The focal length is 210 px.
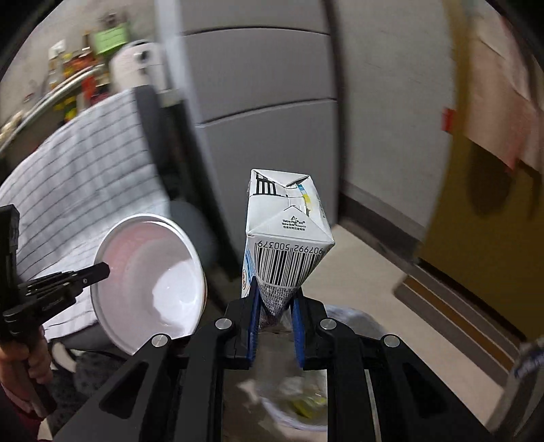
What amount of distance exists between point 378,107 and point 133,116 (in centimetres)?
78.3

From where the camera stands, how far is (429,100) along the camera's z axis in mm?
413

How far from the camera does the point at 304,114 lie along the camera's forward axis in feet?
2.006

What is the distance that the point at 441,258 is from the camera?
568 millimetres

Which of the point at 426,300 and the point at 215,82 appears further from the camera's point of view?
the point at 426,300

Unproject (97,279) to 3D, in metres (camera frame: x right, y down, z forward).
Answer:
(-0.188, 0.051, 0.160)

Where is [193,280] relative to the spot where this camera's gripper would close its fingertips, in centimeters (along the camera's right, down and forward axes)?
(-8.4, 1.4, 7.2)

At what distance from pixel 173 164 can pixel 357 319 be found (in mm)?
689

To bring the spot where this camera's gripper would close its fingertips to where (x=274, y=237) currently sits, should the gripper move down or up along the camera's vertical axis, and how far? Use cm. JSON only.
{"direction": "up", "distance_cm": 3.4}

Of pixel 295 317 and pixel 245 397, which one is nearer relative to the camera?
pixel 295 317

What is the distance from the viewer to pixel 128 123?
0.398 meters

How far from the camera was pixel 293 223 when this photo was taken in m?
0.077

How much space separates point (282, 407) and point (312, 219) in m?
0.374

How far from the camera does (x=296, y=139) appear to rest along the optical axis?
64.9 cm

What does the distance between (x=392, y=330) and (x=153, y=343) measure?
75.1 centimetres

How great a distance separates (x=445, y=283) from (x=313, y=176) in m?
0.705

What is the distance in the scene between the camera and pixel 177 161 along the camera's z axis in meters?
0.627

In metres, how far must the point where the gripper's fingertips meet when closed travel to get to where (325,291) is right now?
0.680

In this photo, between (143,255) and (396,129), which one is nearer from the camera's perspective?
(143,255)

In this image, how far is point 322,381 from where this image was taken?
15.81 inches

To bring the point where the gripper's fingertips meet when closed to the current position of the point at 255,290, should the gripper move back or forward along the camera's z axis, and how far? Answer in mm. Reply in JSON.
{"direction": "back", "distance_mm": 32}

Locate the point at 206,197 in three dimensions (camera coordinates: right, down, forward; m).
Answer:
(-0.239, -0.123, 0.717)

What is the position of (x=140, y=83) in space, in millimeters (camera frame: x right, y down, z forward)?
(-496, -550, 514)

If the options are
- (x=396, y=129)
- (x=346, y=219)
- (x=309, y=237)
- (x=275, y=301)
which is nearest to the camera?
(x=309, y=237)

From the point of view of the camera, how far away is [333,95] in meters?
0.628

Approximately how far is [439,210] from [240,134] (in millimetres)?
656

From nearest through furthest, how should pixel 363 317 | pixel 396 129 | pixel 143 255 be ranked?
pixel 143 255, pixel 363 317, pixel 396 129
